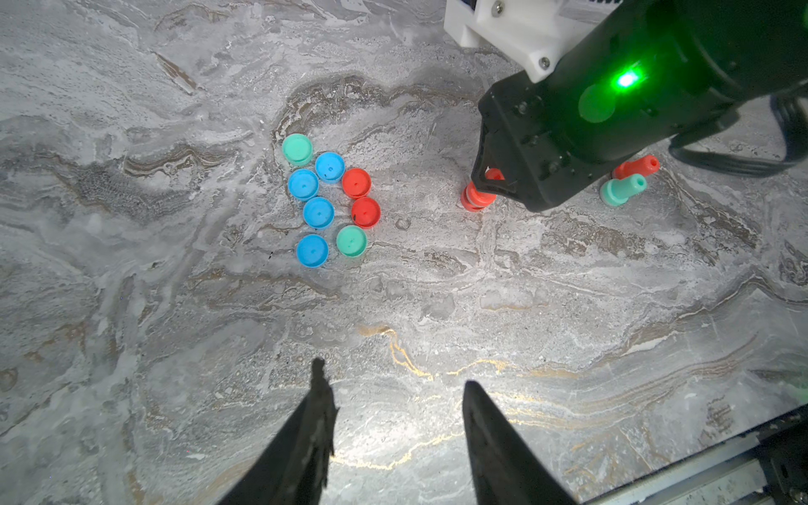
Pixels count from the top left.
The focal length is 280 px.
Which way to the green cap at 299,151 from the tool tip, left or right? Tell me briefly.
My answer: left.

What move do the gripper fingers need, in their own frame, to reach the blue cap at 329,165 (cm)? Answer in a sentence.
Move the gripper 6.2 cm to the left, 2.7 cm up and 19.5 cm forward.

In order to align with the small red cap at 366,211, should the arm translate left or right? Tell me briefly.
My answer: left.

Is the green cap at 299,151 still farther away than 9 cm along the line the tool tip is pointing? (yes/no)
yes

From the end effector's own viewpoint, up or down to point at the green cap at 299,151? Answer in a sentence.
That's a move up.

Approach-axis distance from fingertips to the small red cap at 366,211, please. Answer in cm. Tell me briefly.
About 17.3 cm, forward only.

